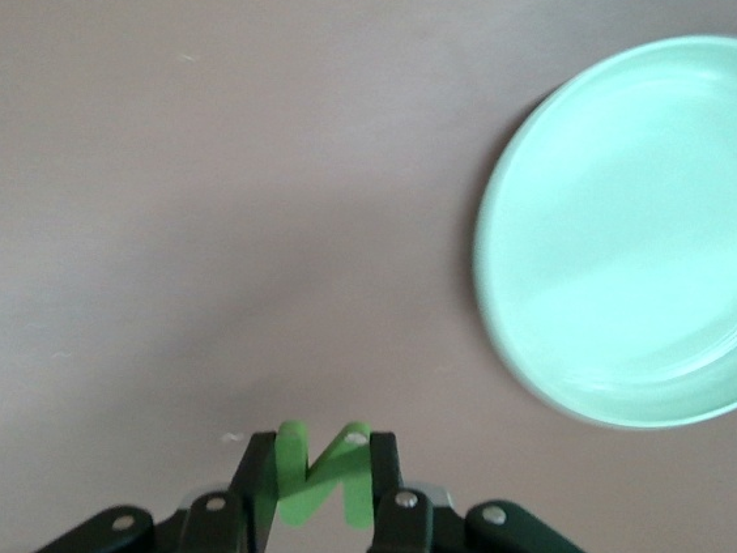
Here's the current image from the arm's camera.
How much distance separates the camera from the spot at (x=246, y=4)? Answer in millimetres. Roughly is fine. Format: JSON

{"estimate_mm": 250}

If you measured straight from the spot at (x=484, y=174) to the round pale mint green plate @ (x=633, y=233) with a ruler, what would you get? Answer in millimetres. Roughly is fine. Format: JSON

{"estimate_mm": 89}

